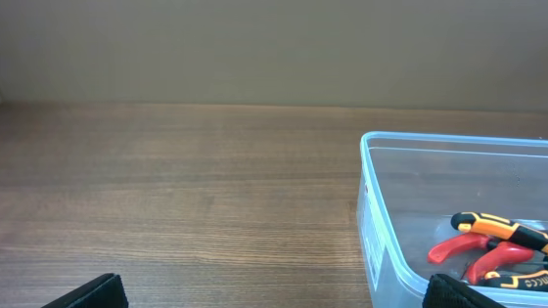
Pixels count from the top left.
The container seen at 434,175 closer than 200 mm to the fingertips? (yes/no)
no
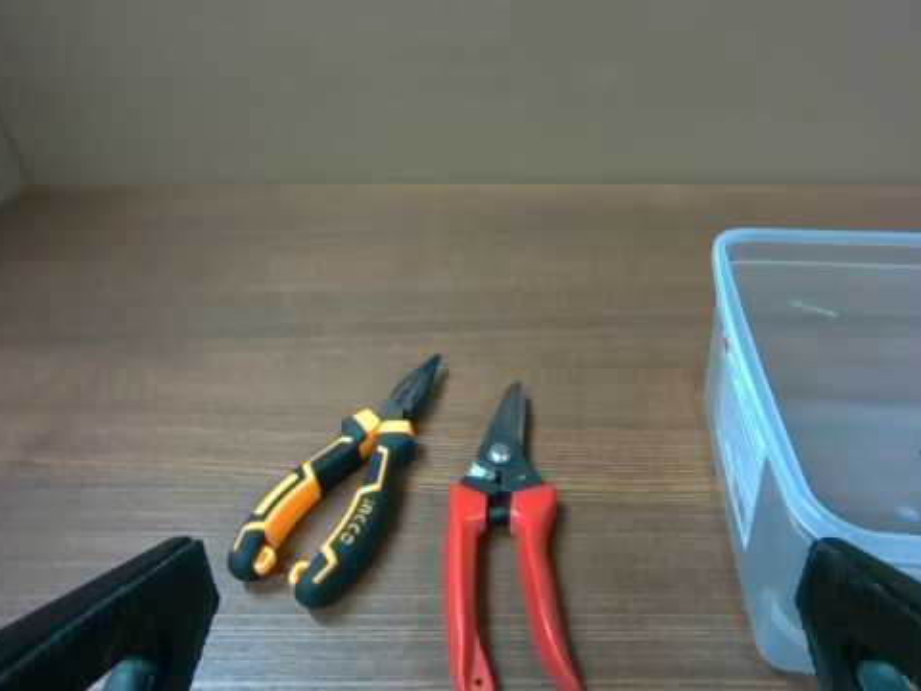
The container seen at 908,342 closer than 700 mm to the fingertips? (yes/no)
yes
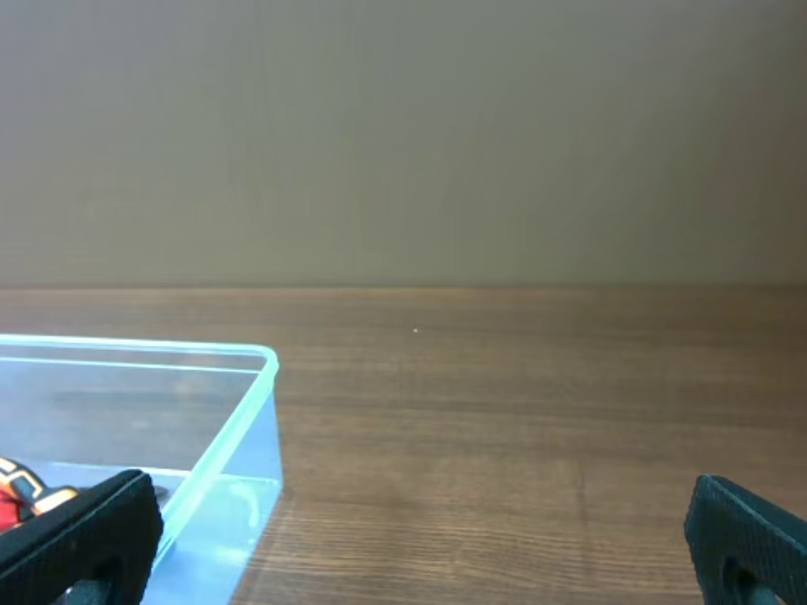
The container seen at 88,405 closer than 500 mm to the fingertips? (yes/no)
yes
